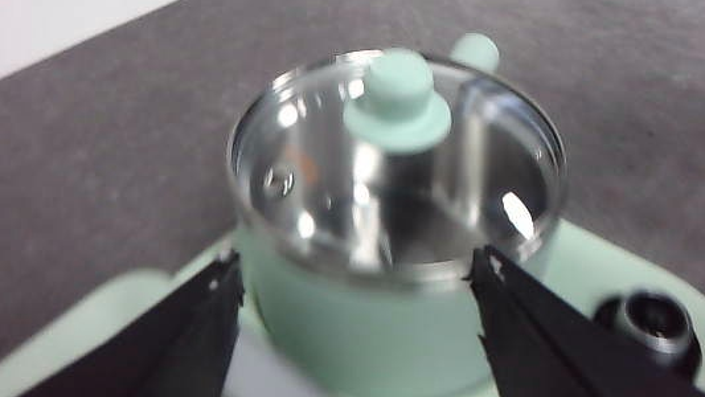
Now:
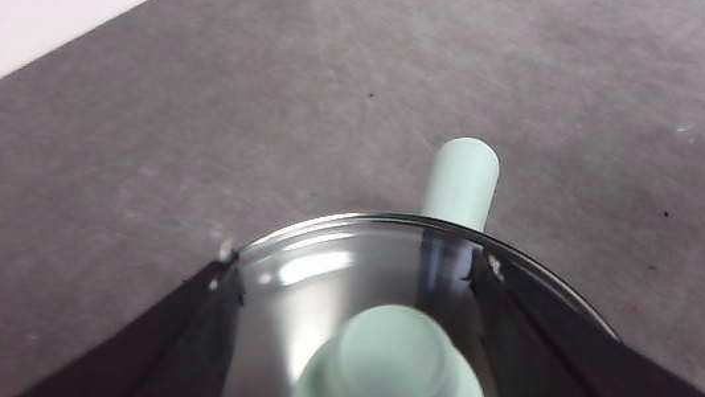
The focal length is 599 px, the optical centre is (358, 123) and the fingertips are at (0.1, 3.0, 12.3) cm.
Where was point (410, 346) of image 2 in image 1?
[410, 70]
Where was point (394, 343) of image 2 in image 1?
[400, 67]
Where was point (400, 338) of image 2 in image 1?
[404, 67]
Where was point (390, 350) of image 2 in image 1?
[398, 70]
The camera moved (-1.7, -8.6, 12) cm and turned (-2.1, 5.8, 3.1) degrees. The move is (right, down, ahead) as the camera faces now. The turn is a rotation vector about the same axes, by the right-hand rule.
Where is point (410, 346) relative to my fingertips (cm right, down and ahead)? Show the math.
In image 1: (410, 70)
Lens distortion: small
Corrected for the turn = (410, 70) rotated by (2.1, -5.8, -3.1) degrees = (346, 47)
Shift in y = 47 - 346 = -299 px
Pixels from centre = 47 - 123 = -76 px
Depth = (focal length × move down - pixels from centre × move ahead) / shift = (599 × (-8.6) - (-76) × 12) / (-299) = (-5151.4 - (-912)) / (-299) = -4239.4 / (-299) = 14.2 cm
Right of the camera = (x - centre x) × depth / focal length = (410 - 358) × 14.2 / 599 = 1.2 cm
Down from the camera = (y - centre y) × depth / focal length = (346 - 123) × 14.2 / 599 = 5.3 cm
Offset = (right, down, depth) - fingertips = (1.2, 5.3, 14.2) - (0.1, 3.0, 12.3) = (1.1, 2.3, 1.9) cm
Would the fingertips close on that exact spot? no
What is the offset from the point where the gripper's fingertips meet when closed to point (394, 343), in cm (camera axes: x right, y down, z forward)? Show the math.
In image 1: (400, 67)
Lens distortion: small
Corrected for the turn = (400, 67) rotated by (2.1, -5.8, -3.1) degrees = (336, 44)
Shift in y = 44 - 343 = -299 px
Pixels from centre = 44 - 123 = -79 px
Depth = (focal length × move down - pixels from centre × move ahead) / shift = (599 × (-8.6) - (-79) × 12) / (-299) = (-5151.4 - (-948)) / (-299) = -4203.4 / (-299) = 14.1 cm
Right of the camera = (x - centre x) × depth / focal length = (394 - 358) × 14.1 / 599 = 0.8 cm
Down from the camera = (y - centre y) × depth / focal length = (343 - 123) × 14.1 / 599 = 5.2 cm
Offset = (right, down, depth) - fingertips = (0.8, 5.2, 14.1) - (0.1, 3.0, 12.3) = (0.7, 2.2, 1.8) cm
Would the fingertips close on that exact spot? no
